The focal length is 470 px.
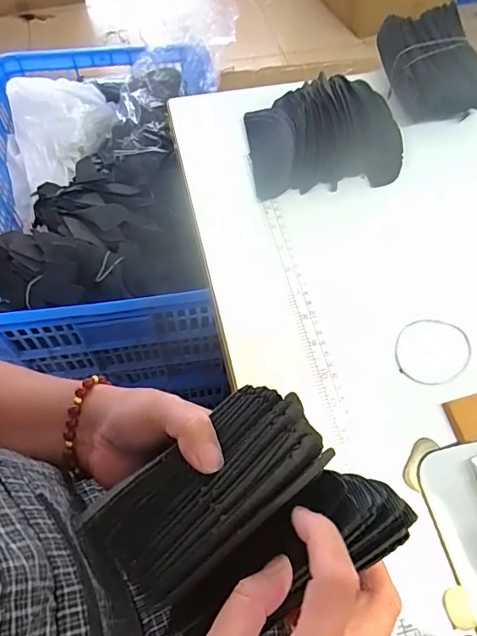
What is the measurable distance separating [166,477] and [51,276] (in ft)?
1.592

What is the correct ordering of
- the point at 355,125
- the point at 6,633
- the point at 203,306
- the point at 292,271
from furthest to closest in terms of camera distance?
the point at 203,306
the point at 355,125
the point at 292,271
the point at 6,633

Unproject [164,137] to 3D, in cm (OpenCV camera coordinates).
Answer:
(-13.1, -32.0, 83.4)

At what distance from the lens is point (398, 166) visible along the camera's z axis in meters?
0.483

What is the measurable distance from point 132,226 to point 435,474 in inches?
21.82

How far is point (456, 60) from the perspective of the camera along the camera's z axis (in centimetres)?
50.4

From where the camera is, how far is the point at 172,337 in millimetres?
741

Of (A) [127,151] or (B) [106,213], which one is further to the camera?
(A) [127,151]

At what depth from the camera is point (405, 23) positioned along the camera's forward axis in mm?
521

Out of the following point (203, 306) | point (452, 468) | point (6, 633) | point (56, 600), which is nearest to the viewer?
point (6, 633)

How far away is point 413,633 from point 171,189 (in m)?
0.669

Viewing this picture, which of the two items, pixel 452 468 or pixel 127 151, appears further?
pixel 127 151

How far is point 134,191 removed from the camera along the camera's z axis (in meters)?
0.783

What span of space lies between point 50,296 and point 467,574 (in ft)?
1.883

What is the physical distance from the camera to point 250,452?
24.5 cm

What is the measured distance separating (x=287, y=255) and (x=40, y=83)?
0.663 metres

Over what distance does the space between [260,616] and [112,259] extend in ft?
1.834

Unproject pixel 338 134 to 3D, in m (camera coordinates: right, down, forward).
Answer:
(0.102, -0.187, 0.477)

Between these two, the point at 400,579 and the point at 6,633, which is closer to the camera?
the point at 6,633

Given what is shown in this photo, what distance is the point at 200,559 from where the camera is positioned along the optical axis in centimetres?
24.1

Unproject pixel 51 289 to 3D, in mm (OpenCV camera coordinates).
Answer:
(-261, -39, 654)

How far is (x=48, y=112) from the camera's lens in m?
0.828

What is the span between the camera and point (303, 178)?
47.2 cm
